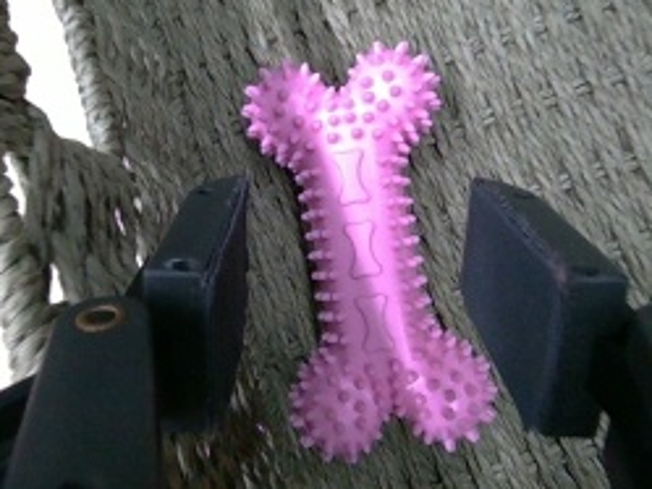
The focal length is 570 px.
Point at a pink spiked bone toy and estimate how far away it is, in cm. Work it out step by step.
Position in the image: (391, 367)
Opposite edges: (345, 87), (395, 415)
Size in the image = sqrt((395 - 345)^2 + (415 - 87)^2) = 332 px
Real size: about 9.4 cm
Depth = focal length * real size / size in the image = 570 * 9.4 / 332 = 16.1 cm
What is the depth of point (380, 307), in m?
0.158
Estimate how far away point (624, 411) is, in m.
0.067
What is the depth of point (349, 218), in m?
0.162
